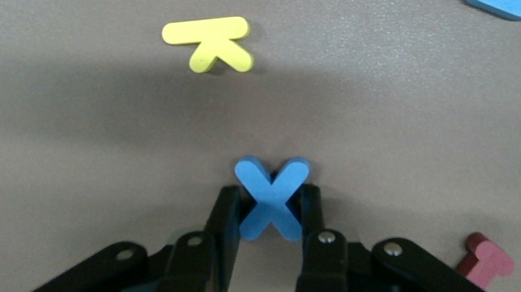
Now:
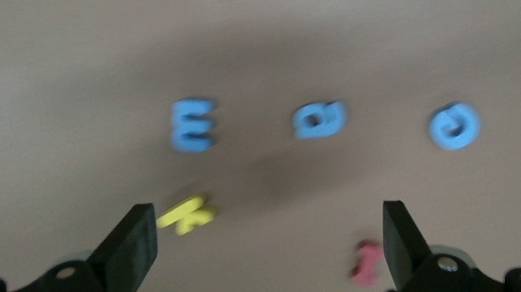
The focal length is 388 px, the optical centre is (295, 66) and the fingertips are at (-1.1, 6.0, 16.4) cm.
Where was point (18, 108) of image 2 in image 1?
out of view
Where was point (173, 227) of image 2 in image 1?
[187, 52]
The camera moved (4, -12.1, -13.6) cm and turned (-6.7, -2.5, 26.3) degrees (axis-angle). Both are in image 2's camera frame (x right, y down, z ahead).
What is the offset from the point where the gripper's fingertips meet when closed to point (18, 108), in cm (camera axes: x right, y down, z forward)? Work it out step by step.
Match in image 1: out of view, so can't triangulate
Depth by eye ≈ 27.9 cm
Right of the camera ≈ -20.2 cm
Down from the camera ≈ 3.1 cm
Offset = (right, down, depth) - fingertips = (-20.2, 3.1, 27.9) - (-1.1, 6.0, 16.4) = (-19.1, -2.9, 11.5) cm
Would closing now pinch that exact spot? no
